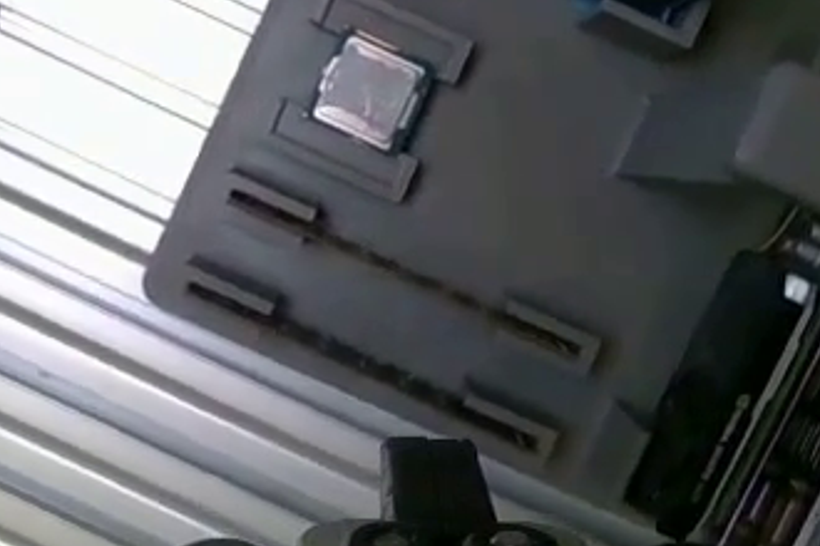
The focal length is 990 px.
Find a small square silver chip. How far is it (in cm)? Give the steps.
Position in the image: (371, 88)
Opposite edges: (323, 69), (416, 116)
Span in pixels = √((416 - 323)² + (116 - 69)²) = 104 px
Real span ≈ 3.7 cm
Depth = focal length × real span / span in pixels = 990 × 3.7 / 104 = 35.2 cm
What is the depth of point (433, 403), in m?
0.360
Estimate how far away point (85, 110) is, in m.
0.370
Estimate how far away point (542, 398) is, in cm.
36.2
